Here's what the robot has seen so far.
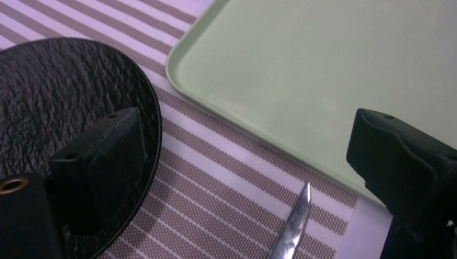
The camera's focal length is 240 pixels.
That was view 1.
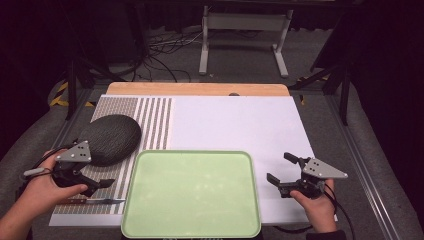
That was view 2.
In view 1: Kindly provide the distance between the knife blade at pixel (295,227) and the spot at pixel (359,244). It comes to 0.048 metres.
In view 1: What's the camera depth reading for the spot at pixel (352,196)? About 0.187 metres.
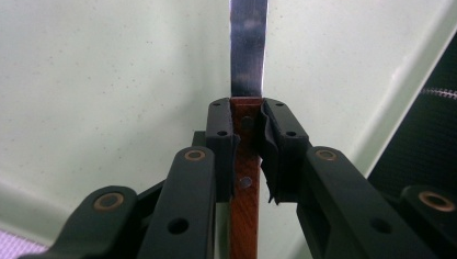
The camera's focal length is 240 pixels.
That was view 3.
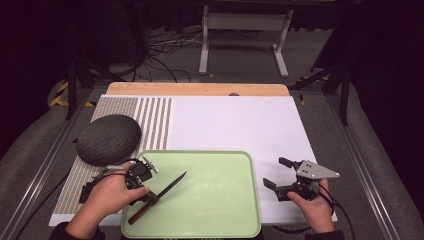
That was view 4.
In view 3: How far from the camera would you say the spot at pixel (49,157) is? 0.099 metres from the camera.
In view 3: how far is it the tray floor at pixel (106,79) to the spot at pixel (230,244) Approximately 0.094 metres.
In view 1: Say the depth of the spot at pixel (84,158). Looks like 0.061 metres.
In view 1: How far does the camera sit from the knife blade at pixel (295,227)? Around 0.178 metres.
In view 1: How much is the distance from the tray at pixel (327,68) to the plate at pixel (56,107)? Straight line: 0.254 metres.
